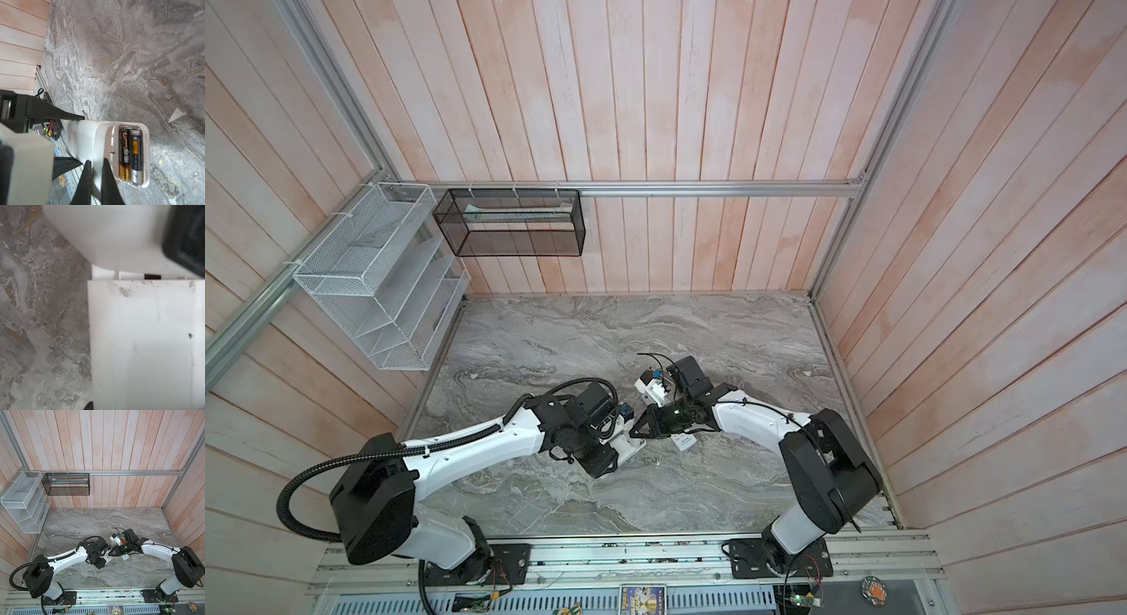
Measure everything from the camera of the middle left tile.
What is the Euclidean distance between the white remote control located at column 151, row 338 and the surface at column 67, row 402? (Unit: centimeters)

11.7 cm.

Give an estimate of the distance between the surface at column 12, row 268 and the surface at column 13, row 225. (Unit: centimeters)

2.6 cm.

What's the distance between the surface at column 128, row 343 and the surface at column 134, row 353? (Unit: centimeters)

0.5 cm.

Is the white remote control located at column 151, row 338 at less than 16 cm from the camera? (Y/N)

Y.

How much deeper does the surface at column 13, row 225 sit in the image than the surface at column 134, row 353? (Unit: centimeters)

6.4 cm.

camera to the surface at column 67, row 402 distance pls
(Unit: centimeters)

16.6 cm.

Determine whether the surface at column 130, row 327 or the surface at column 75, row 344 is closer to the camera.

The surface at column 130, row 327.

The surface at column 130, row 327 and the surface at column 75, row 344: distance? (Unit: centimeters)

8.6 cm.

